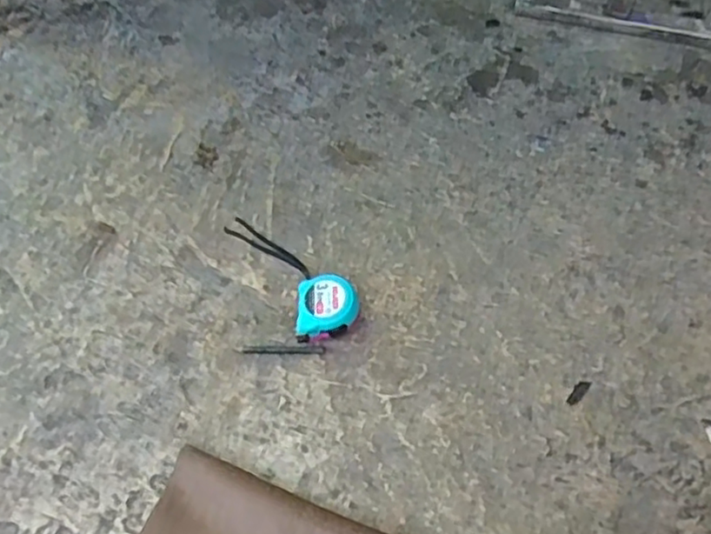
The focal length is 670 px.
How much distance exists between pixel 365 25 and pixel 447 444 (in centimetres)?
54.2

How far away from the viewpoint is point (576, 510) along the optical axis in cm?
54.7

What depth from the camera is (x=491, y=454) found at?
57.4 centimetres

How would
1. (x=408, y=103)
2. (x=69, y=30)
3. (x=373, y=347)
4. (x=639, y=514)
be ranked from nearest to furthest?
1. (x=639, y=514)
2. (x=373, y=347)
3. (x=408, y=103)
4. (x=69, y=30)

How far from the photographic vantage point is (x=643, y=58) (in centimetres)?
79.9

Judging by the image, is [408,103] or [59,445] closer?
[59,445]

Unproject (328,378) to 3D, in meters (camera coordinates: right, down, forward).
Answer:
(-0.025, 0.103, 0.616)

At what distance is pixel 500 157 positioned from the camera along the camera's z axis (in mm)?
737

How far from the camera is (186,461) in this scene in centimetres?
56.5

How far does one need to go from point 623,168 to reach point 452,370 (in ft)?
0.988

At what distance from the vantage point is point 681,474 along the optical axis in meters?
0.554

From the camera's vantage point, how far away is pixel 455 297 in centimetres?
65.1

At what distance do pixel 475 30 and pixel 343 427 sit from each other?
0.530 meters

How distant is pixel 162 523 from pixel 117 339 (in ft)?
0.607

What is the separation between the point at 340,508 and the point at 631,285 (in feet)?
1.136

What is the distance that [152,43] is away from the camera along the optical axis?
85.0 centimetres

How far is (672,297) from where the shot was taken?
63.5 centimetres

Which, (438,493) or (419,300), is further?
(419,300)

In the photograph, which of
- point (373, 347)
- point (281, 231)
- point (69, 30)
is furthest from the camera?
point (69, 30)

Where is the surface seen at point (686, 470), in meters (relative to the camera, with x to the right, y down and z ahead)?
(0.276, 0.169, 0.555)

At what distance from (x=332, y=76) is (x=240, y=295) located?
1.023 ft

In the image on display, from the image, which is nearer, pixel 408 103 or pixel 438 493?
pixel 438 493

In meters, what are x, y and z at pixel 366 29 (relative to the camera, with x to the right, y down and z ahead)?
(0.014, -0.303, 0.849)
